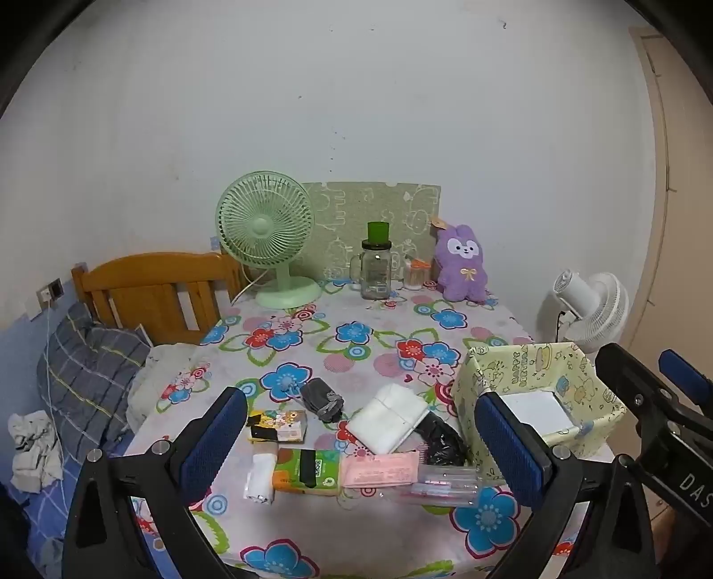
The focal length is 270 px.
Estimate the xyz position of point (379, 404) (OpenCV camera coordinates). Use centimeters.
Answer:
(2.6, 11.9, 33.8)

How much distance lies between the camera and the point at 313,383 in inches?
13.50

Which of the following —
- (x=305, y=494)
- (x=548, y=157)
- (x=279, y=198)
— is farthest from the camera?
(x=548, y=157)

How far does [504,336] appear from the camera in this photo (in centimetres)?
53.1

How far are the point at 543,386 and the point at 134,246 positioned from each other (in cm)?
122.4

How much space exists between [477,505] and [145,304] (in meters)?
1.123

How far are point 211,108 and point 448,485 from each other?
991 mm

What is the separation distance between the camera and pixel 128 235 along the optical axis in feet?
2.312

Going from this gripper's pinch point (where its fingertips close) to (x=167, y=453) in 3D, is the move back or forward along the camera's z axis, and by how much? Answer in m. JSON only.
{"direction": "back", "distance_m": 0.071}

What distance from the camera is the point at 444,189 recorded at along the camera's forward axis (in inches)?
27.22

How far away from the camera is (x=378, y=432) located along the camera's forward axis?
306 mm

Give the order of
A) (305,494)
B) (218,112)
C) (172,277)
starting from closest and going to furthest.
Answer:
1. (305,494)
2. (218,112)
3. (172,277)

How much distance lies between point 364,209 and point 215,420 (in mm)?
719

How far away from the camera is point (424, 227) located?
744 millimetres

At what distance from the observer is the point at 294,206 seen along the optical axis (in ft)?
1.675

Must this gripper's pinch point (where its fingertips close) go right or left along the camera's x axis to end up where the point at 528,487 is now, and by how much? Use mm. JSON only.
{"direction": "right", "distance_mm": 50}

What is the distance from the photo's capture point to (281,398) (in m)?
0.388

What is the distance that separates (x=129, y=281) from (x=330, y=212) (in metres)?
0.803

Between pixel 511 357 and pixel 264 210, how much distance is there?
50.3cm

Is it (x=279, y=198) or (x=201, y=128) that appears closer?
(x=279, y=198)

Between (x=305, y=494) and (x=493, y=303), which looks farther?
(x=493, y=303)

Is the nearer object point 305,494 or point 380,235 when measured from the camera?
point 305,494

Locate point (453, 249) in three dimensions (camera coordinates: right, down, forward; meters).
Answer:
(0.247, -0.163, 0.677)

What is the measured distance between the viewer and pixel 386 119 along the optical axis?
23.62 inches

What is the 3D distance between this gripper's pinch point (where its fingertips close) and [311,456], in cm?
19.9

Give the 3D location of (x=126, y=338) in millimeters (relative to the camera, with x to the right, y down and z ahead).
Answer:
(-857, 99, 738)

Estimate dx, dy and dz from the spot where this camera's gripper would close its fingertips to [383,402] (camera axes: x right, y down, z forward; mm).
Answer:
(31, 81, 206)
